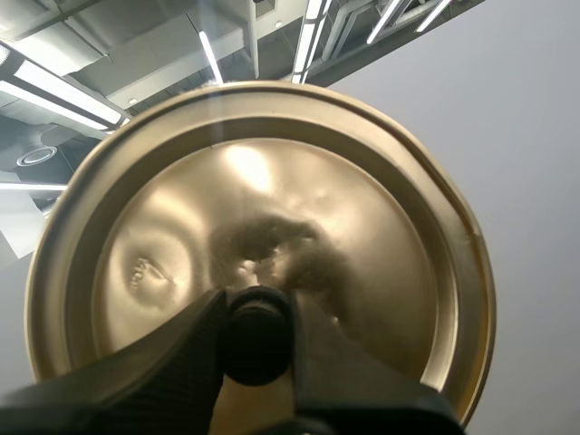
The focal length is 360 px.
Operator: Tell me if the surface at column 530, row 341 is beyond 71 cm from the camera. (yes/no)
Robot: No
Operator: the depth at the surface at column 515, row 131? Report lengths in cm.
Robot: 49.8
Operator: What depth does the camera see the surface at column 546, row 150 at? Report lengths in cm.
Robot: 48.7
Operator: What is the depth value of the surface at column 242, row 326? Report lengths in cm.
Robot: 11.4
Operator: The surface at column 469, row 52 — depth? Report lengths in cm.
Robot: 52.2
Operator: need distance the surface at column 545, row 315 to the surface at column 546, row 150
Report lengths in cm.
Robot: 22.4
